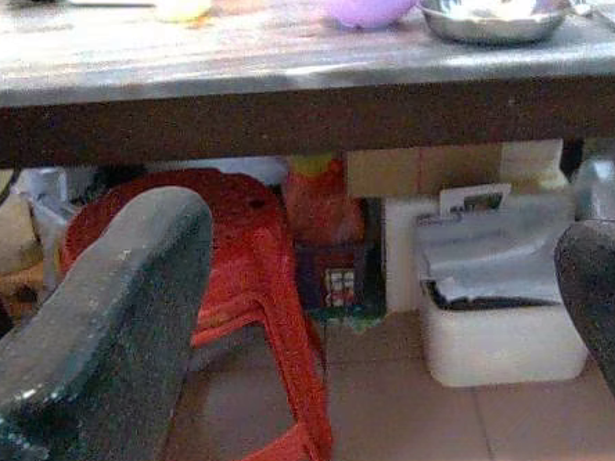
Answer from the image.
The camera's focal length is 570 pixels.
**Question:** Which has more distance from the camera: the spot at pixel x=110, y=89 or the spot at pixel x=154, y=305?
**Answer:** Comparing how far the spot at pixel x=154, y=305 and the spot at pixel x=110, y=89 are from the camera, the farther is the spot at pixel x=110, y=89.

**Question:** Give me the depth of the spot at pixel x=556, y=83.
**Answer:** Along the camera's viewing axis, the spot at pixel x=556, y=83 is 492 millimeters out.

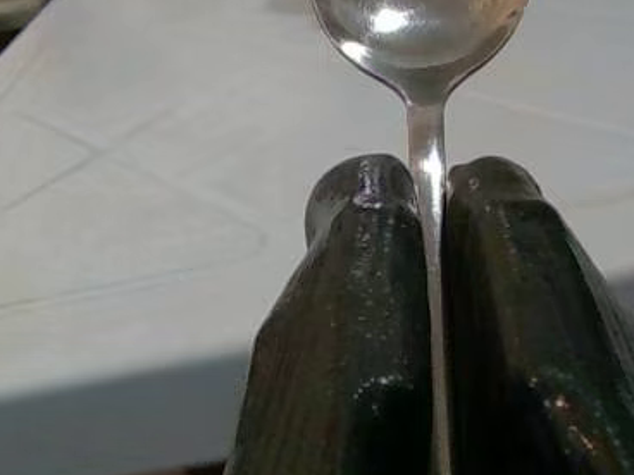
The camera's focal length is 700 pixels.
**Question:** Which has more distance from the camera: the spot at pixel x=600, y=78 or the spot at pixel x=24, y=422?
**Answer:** Comparing how far the spot at pixel x=24, y=422 and the spot at pixel x=600, y=78 are from the camera, the farther is the spot at pixel x=600, y=78.

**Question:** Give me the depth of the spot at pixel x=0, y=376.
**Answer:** Along the camera's viewing axis, the spot at pixel x=0, y=376 is 190 millimeters out.

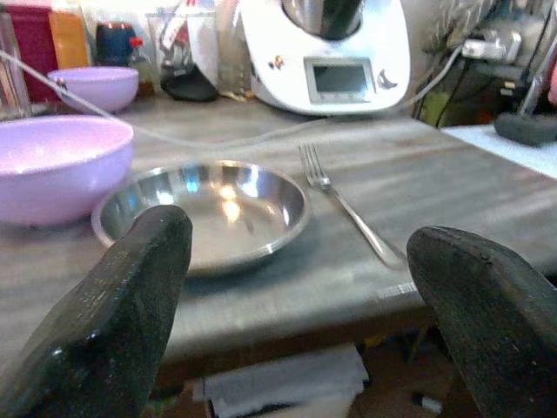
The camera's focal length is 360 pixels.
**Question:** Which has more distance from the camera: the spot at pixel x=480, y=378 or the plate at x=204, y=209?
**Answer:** Comparing how far the plate at x=204, y=209 and the spot at pixel x=480, y=378 are from the camera, the farther is the plate at x=204, y=209.

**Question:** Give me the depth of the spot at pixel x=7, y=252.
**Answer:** Along the camera's viewing axis, the spot at pixel x=7, y=252 is 255 millimeters out.

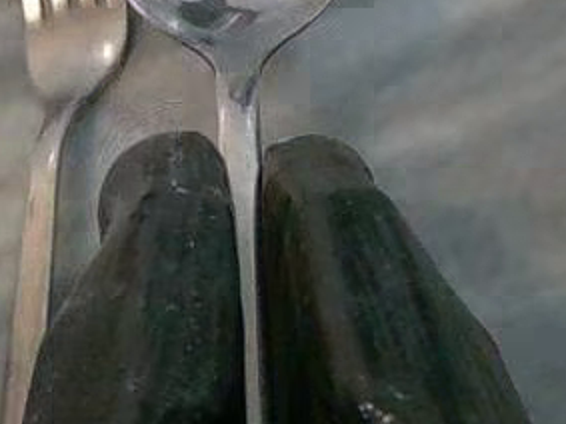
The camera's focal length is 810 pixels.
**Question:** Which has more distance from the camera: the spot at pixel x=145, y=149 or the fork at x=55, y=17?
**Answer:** Comparing how far the fork at x=55, y=17 and the spot at pixel x=145, y=149 are from the camera, the farther is the fork at x=55, y=17.

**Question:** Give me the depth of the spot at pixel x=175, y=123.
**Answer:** Along the camera's viewing axis, the spot at pixel x=175, y=123 is 128 millimeters out.

